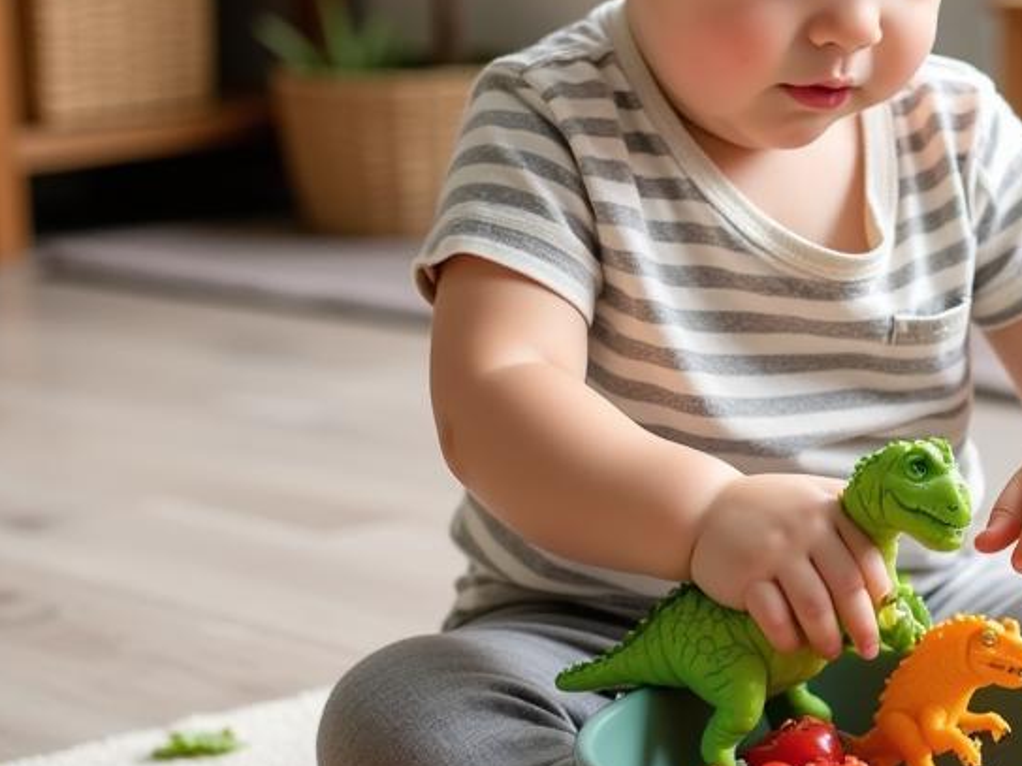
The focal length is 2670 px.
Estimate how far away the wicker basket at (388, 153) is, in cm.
313.7
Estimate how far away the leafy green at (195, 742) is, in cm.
136.0
